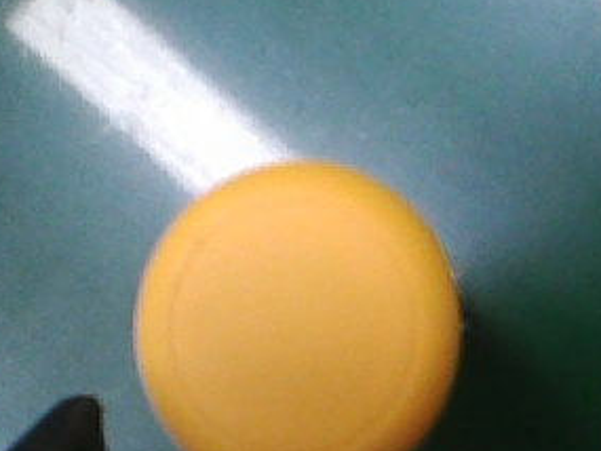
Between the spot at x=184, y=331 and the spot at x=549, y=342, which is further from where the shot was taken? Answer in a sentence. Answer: It's the spot at x=549, y=342.
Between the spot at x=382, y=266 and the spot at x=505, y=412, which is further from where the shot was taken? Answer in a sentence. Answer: It's the spot at x=505, y=412.
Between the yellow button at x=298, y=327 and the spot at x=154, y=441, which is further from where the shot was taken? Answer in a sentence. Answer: It's the spot at x=154, y=441.
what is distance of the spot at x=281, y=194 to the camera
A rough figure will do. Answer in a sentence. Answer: Its depth is about 13 centimeters.
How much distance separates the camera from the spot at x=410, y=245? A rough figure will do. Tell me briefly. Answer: Looks like 12 centimeters.
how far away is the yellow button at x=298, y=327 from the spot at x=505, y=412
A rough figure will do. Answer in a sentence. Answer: That's roughly 8 centimeters.
